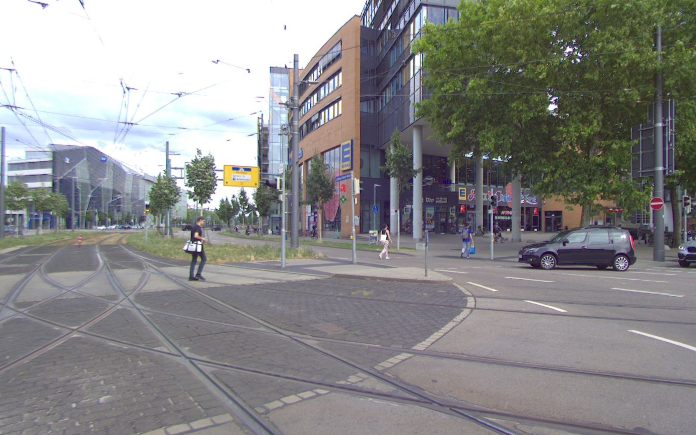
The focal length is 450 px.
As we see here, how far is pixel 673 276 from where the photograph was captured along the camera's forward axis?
13221 mm

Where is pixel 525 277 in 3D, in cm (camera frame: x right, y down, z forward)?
(510, 165, 1258)

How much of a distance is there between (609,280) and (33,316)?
13.1m

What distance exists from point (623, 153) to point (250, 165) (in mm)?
34498

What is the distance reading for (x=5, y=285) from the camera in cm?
1134

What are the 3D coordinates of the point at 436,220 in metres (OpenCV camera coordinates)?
(11.17, 0.38, 55.76)

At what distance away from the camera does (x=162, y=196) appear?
3871 cm

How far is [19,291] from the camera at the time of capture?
1045 centimetres

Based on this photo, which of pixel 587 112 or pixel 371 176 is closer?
pixel 587 112

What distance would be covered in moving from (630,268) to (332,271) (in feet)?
37.0

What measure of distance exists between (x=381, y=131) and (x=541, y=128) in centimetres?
2520

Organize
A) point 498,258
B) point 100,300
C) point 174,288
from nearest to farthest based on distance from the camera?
1. point 100,300
2. point 174,288
3. point 498,258

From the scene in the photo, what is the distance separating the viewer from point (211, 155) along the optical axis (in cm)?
3051

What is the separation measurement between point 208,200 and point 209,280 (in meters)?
19.1

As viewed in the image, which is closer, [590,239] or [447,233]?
[590,239]

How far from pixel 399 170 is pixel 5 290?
2140 centimetres

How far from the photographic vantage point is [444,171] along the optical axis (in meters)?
55.9

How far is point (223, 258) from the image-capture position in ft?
60.8

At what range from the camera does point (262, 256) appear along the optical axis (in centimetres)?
1987

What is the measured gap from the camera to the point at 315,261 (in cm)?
1754

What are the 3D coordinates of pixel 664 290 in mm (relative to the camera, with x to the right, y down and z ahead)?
(7218, 1596, 9869)

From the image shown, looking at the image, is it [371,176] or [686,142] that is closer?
[686,142]

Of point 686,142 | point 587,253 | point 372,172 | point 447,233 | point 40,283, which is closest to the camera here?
point 40,283
